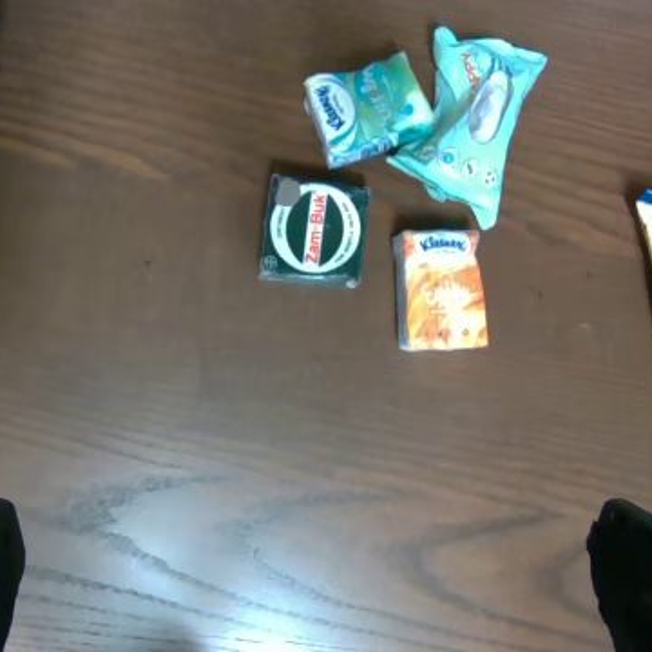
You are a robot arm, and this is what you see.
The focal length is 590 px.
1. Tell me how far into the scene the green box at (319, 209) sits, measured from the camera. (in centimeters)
36.2 centimeters
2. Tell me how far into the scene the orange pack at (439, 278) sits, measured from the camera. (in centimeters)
35.6 centimeters
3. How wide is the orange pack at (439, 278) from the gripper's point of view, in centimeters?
5.1 centimeters
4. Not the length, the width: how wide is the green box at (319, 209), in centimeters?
6.1 centimeters
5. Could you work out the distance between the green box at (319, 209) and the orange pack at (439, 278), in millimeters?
84 millimeters
